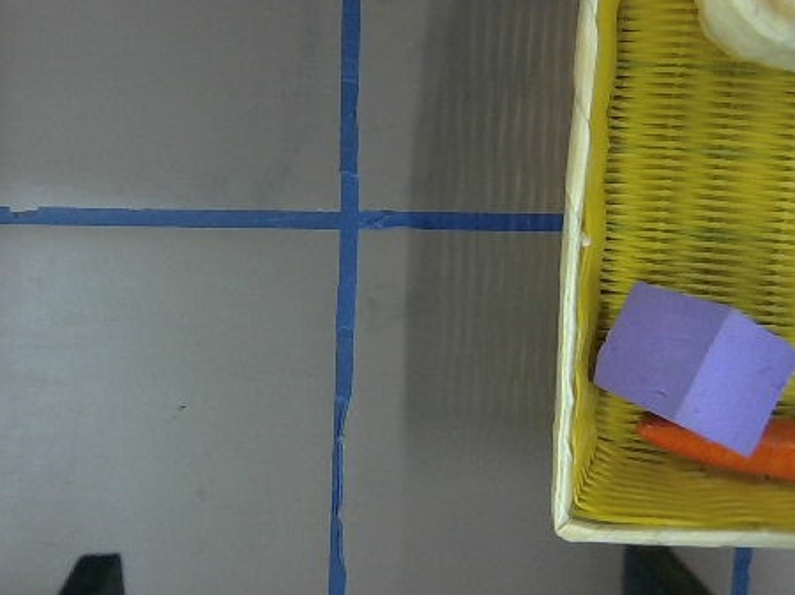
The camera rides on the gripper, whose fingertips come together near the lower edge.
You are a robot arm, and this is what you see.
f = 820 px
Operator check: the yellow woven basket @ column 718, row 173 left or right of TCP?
Right.
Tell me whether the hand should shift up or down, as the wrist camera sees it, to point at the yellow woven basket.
Up.
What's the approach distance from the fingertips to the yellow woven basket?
Approximately 29.6 cm.
